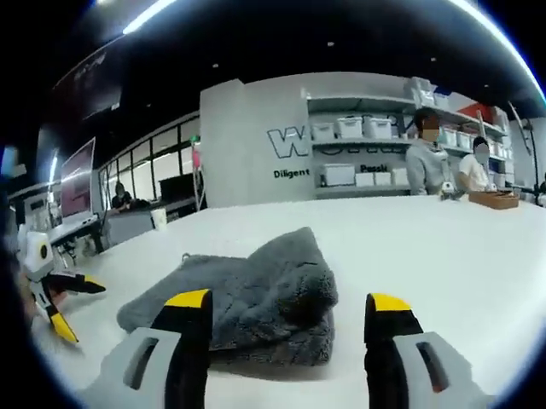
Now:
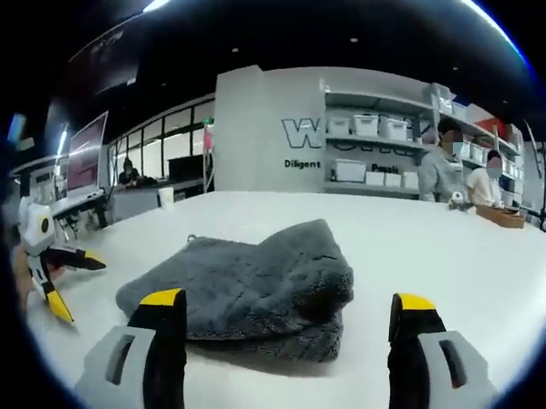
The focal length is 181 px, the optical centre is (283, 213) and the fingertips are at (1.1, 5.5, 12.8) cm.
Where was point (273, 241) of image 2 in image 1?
[261, 253]
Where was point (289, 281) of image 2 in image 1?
[275, 290]
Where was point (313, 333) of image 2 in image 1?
[301, 338]
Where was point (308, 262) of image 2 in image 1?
[292, 270]
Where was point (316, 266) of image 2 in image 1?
[298, 273]
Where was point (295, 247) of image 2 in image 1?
[281, 257]
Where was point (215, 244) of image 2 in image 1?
[208, 261]
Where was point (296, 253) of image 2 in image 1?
[282, 262]
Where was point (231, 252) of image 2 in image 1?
[224, 267]
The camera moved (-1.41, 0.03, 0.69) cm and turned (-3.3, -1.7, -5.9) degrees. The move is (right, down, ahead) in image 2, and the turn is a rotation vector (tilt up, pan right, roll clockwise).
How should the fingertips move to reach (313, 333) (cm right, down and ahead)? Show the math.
Same point in image 1: (301, 338)
Lens distortion: too large to triangulate
Depth ≈ 11.0 cm
Right of the camera ≈ 2.2 cm
Down from the camera ≈ 8.9 cm
Offset = (right, down, depth) − fingertips = (2.2, 8.9, 11.0) − (1.1, 5.5, 12.8) = (1.1, 3.4, -1.8) cm
Would the fingertips close on that exact spot? no
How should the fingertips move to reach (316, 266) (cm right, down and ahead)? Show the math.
Same point in image 1: (298, 273)
Lens distortion: small
Corrected for the turn = (298, 273) rotated by (3.3, 1.7, 5.9) degrees = (297, 263)
Parallax in x = 297 − 316 = -19 px
Pixels from centre = 297 − 283 = 14 px
Depth = (focal length × move right − pixels from centre × move ahead) / parallax = (181 × (-1.41) − 14 × 0.69) / (-19) = (-255.21 − 9.66) / (-19) = -264.87 / (-19) = 13.9 cm
Right of the camera ≈ 2.6 cm
Down from the camera ≈ 4.3 cm
Offset = (right, down, depth) − fingertips = (2.6, 4.3, 13.9) − (1.1, 5.5, 12.8) = (1.5, -1.2, 1.1) cm
Would the fingertips close on that exact spot? maybe
